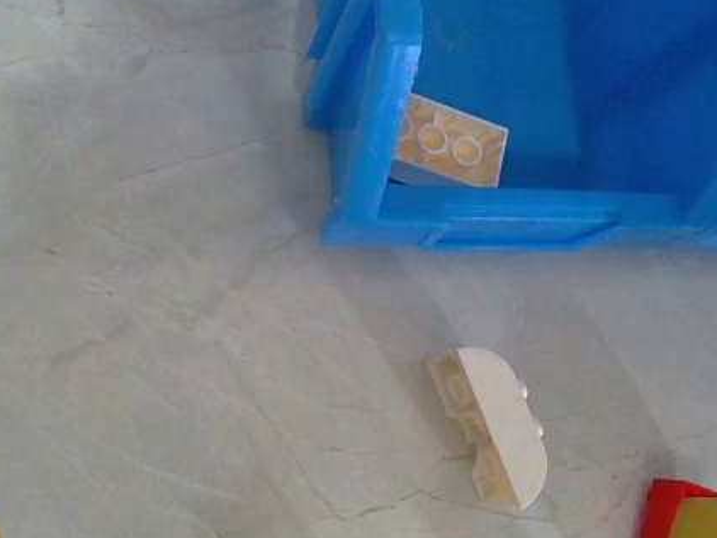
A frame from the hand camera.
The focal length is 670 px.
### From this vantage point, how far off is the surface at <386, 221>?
around 0.232 meters

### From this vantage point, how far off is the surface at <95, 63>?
around 0.273 meters

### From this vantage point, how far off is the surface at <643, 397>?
around 0.312 meters

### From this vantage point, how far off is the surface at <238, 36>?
around 0.296 meters

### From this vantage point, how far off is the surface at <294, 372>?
around 0.267 meters

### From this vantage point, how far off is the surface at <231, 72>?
around 0.291 meters

